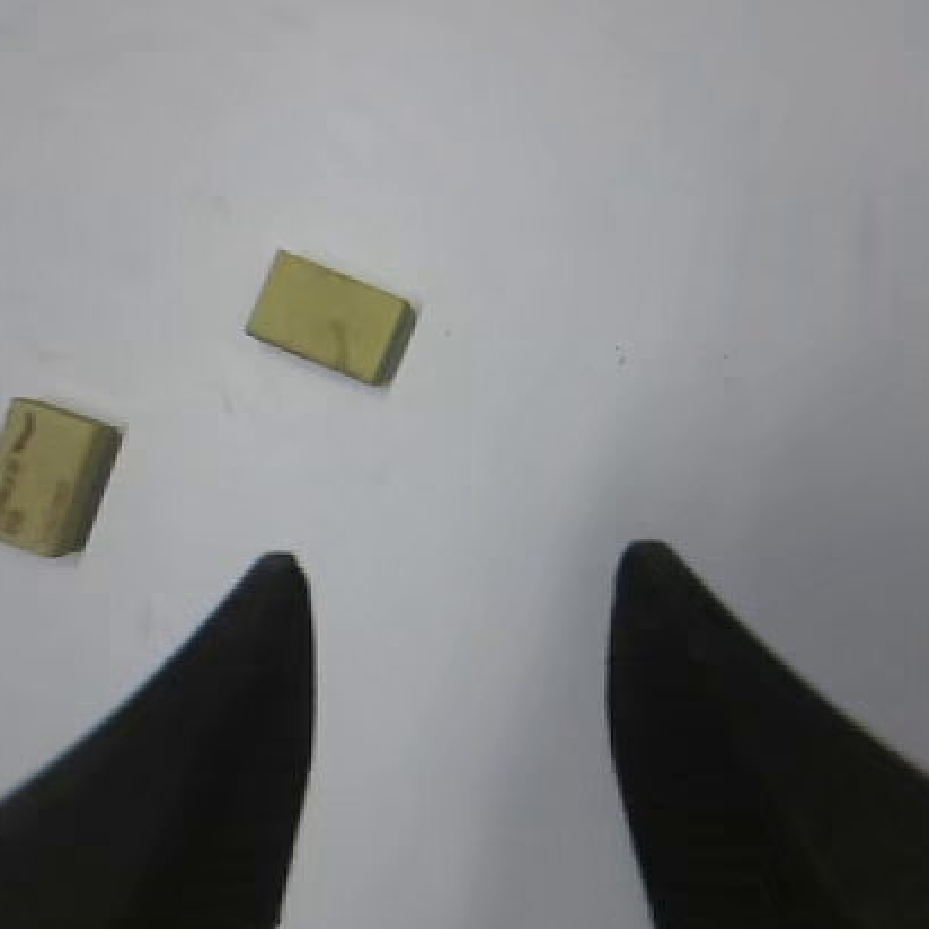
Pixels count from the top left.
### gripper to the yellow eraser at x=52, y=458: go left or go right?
Left

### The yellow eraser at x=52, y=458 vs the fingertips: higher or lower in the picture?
Higher

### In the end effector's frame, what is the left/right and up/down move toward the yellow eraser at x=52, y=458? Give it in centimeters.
9.1 cm to the left and 4.1 cm down

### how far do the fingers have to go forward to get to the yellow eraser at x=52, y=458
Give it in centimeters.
12.7 cm

